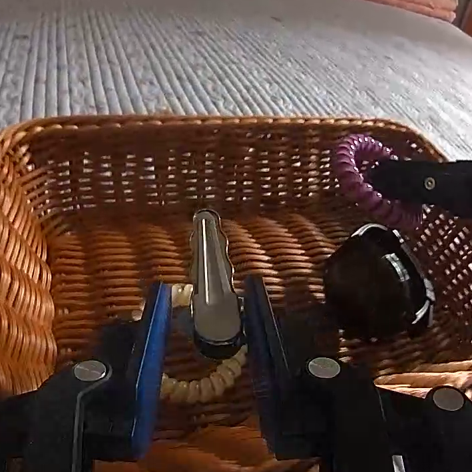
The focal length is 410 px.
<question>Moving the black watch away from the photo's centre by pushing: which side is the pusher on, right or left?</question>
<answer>left</answer>
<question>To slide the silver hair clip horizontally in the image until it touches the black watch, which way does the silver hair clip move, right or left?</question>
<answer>right</answer>
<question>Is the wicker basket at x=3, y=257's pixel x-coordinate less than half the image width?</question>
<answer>yes</answer>
